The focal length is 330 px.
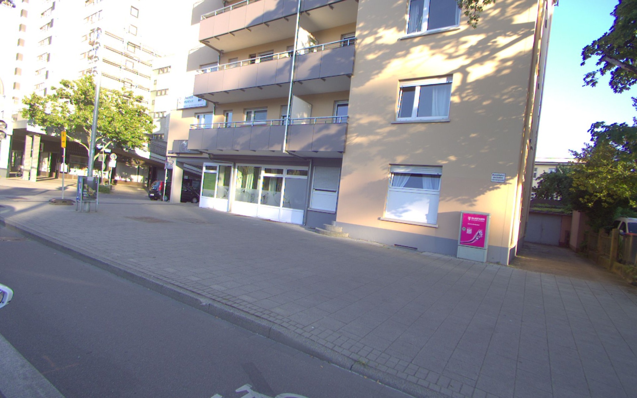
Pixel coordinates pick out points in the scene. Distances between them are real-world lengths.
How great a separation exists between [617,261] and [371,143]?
9113mm

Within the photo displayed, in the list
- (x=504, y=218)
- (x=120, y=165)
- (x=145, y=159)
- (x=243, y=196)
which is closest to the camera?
(x=504, y=218)

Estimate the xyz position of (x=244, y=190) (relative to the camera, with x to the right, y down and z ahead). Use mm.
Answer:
(-3995, -898, 17311)

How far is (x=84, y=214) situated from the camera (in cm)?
1146

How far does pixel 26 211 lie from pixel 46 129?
2534 cm

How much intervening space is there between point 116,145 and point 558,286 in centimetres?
3984

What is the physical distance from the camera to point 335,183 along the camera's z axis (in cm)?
1403

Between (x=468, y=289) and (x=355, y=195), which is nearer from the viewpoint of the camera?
(x=468, y=289)

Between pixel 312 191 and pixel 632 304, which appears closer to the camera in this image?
pixel 632 304

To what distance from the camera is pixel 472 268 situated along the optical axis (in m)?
8.19

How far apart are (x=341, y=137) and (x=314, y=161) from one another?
9.21 feet

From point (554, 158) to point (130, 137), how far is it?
59.8 metres

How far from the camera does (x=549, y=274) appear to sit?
8.46 metres

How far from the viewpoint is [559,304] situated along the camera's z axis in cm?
592

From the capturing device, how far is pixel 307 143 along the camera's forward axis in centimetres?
1288

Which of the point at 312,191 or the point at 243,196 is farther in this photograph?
the point at 243,196

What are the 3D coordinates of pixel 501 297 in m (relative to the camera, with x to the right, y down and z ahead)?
(3.32, 1.57, 5.99)

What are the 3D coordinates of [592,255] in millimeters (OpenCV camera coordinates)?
(12705, 2152, 15270)

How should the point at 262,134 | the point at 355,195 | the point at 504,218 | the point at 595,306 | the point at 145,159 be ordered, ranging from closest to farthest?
the point at 595,306 → the point at 504,218 → the point at 355,195 → the point at 262,134 → the point at 145,159

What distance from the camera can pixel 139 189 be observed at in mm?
40846

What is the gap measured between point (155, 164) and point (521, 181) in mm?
42549

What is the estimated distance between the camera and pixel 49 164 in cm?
4262

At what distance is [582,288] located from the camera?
720cm
